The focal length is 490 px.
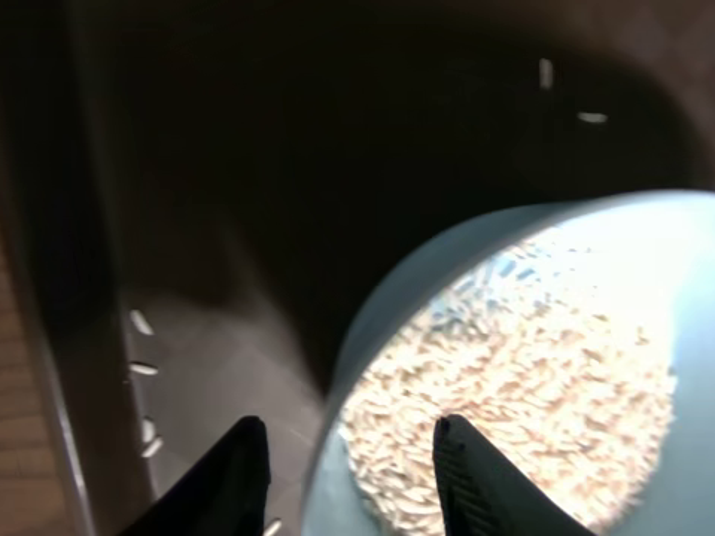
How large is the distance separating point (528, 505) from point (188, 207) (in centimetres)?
9.0

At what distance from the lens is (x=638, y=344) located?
12.4 centimetres

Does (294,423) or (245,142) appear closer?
(245,142)

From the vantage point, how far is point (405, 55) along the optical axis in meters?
0.108

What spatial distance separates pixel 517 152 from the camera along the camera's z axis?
11.9 cm

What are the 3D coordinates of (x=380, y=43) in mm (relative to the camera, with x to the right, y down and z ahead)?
(5, -50, 107)

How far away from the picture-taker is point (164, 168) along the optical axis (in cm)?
10.7

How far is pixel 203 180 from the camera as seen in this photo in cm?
10.9

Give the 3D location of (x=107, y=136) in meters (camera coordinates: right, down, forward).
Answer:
(-0.054, -0.028, 0.103)

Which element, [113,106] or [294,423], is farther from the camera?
[294,423]

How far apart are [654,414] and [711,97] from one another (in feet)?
0.273

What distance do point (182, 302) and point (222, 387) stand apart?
0.99 inches

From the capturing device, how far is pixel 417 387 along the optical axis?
0.124 m

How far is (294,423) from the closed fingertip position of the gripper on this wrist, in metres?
0.040

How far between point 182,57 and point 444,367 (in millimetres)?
94

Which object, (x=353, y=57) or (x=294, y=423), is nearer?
(x=353, y=57)

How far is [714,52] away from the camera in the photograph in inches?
4.68

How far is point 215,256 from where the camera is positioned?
0.376 ft

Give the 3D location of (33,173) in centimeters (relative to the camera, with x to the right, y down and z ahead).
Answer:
(-7.0, -2.0, 10.3)

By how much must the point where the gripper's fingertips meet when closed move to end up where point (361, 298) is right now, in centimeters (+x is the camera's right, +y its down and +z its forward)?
(0.3, -2.6, 2.9)

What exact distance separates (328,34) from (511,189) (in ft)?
0.187

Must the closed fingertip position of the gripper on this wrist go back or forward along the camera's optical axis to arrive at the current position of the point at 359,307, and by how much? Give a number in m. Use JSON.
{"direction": "forward", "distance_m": 0.029}

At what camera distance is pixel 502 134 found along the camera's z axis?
0.117 metres

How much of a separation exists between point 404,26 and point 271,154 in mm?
41

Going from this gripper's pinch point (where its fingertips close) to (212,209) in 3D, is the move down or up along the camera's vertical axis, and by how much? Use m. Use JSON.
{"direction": "up", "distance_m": 0.047}
